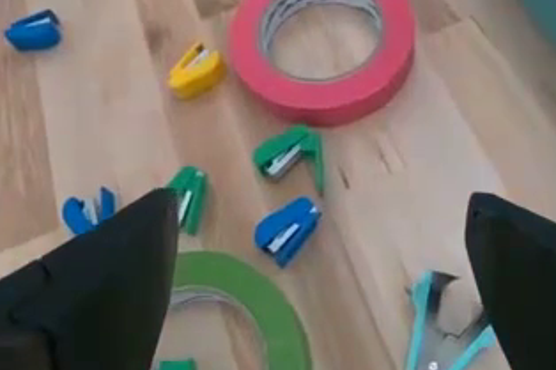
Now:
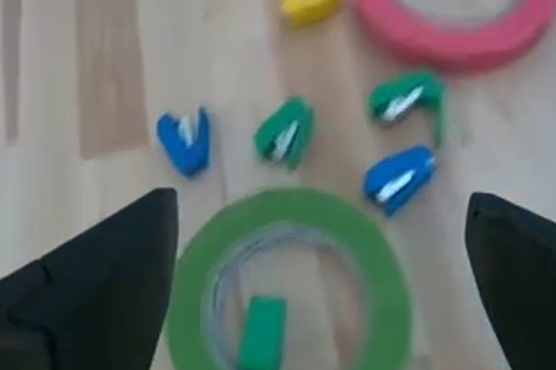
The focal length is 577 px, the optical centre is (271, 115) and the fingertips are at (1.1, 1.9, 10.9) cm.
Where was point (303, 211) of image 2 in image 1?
[204, 273]
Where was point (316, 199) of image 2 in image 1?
[214, 259]
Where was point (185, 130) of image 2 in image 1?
[89, 210]
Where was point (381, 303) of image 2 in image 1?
[276, 353]
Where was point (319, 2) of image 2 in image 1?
[204, 73]
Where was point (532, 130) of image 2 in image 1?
[405, 167]
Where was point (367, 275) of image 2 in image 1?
[263, 327]
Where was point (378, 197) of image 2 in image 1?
[269, 251]
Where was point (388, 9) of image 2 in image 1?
[264, 72]
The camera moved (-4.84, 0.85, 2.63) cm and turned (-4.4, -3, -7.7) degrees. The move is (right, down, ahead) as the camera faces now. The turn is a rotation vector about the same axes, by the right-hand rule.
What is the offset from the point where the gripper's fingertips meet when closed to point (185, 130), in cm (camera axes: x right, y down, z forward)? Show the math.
In image 1: (89, 210)
Lens distortion: small
Without the rotation = (89, 210) rotated by (4.4, 3, 7.7) degrees = (115, 141)
Parallax in x = 115 − 185 = -70 px
Pixels from centre = 115 − 271 = -156 px
Depth = (focal length × move right − pixels from centre × move ahead) / parallax = (577 × (-4.84) − (-156) × 2.63) / (-70) = (-2792.68 − (-410.28)) / (-70) = -2382.4 / (-70) = 34.0 cm
Right of the camera = (x − centre x) × depth / focal length = (185 − 271) × 34.0 / 577 = -5.1 cm
Down from the camera = (y − centre y) × depth / focal length = (130 − 115) × 34.0 / 577 = 0.9 cm
Offset = (right, down, depth) − fingertips = (-5.1, 0.9, 34.0) − (1.1, 1.9, 10.9) = (-6.2, -1.0, 23.1) cm
Between the fingers? no
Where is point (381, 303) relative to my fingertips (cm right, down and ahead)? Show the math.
In image 1: (276, 353)
Lens distortion: small
Without the rotation = (276, 353) rotated by (4.4, 3, 7.7) degrees = (277, 303)
Parallax in x = 277 − 381 = -104 px
Pixels from centre = 277 − 271 = 6 px
Depth = (focal length × move right − pixels from centre × move ahead) / parallax = (577 × (-4.84) − 6 × 2.63) / (-104) = (-2792.68 − 15.78) / (-104) = -2808.46 / (-104) = 27.0 cm
Right of the camera = (x − centre x) × depth / focal length = (381 − 271) × 27.0 / 577 = 5.1 cm
Down from the camera = (y − centre y) × depth / focal length = (303 − 115) × 27.0 / 577 = 8.8 cm
Offset = (right, down, depth) − fingertips = (5.1, 8.8, 27.0) − (1.1, 1.9, 10.9) = (4.0, 6.9, 16.1) cm
Between the fingers? no
